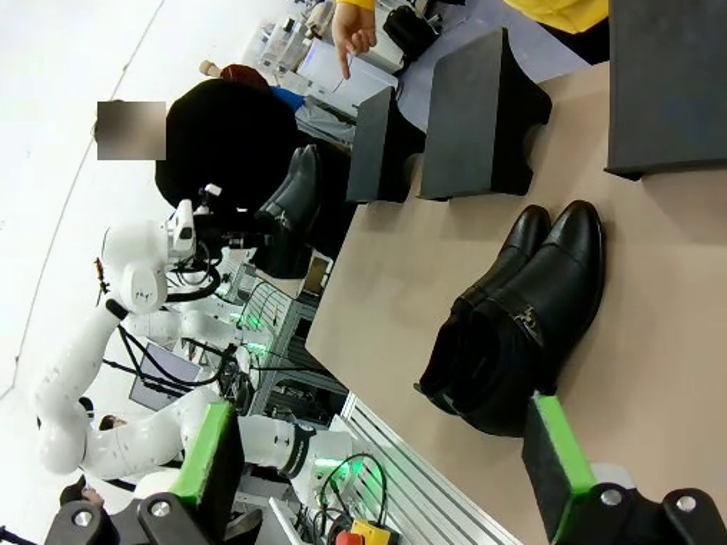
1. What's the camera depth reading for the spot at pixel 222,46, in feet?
17.1
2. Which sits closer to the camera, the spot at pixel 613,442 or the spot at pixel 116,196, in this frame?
spot at pixel 613,442
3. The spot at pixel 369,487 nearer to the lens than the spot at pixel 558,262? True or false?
False
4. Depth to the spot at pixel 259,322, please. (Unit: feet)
8.5
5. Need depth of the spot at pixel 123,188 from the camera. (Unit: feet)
17.2
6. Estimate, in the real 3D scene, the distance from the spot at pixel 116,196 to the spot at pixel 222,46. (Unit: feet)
6.6
